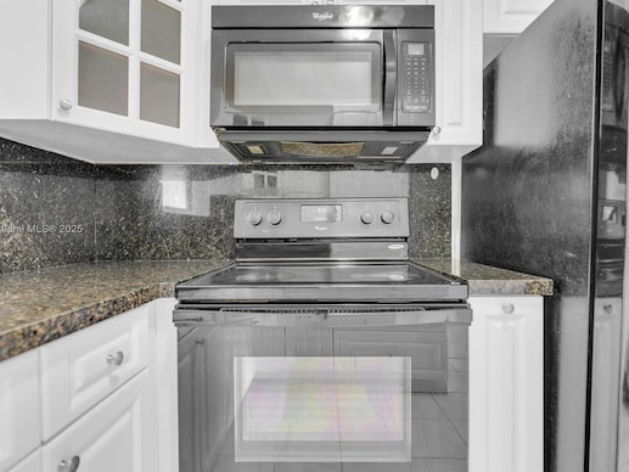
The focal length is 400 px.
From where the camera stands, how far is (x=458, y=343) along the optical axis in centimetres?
108

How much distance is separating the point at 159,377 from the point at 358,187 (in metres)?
1.08

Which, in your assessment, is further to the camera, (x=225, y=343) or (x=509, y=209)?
(x=509, y=209)

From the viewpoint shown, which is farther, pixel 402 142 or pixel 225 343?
pixel 402 142

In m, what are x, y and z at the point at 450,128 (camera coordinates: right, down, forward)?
(0.48, -0.38, 1.39)

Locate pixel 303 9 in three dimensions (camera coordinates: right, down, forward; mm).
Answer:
(-35, -728, 1259)

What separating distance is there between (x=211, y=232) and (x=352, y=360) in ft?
3.16

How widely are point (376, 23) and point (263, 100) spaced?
438 mm

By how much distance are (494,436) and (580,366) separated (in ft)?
1.01

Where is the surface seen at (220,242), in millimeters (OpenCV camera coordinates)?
(-415, 29, 1758)

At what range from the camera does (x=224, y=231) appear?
176cm

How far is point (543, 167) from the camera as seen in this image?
116 centimetres

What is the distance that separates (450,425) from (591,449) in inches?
12.9

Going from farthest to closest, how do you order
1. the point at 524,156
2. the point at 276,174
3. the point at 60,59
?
the point at 276,174, the point at 524,156, the point at 60,59

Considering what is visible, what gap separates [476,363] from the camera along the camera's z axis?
1.11 metres

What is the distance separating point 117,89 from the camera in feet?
3.80

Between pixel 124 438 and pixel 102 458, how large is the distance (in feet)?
0.29

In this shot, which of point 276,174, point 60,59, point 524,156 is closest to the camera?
point 60,59

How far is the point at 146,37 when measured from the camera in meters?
1.23

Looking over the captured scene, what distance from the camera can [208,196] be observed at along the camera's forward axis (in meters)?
1.75

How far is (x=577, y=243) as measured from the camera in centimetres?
101

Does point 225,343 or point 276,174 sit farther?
point 276,174

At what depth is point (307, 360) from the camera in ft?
3.46
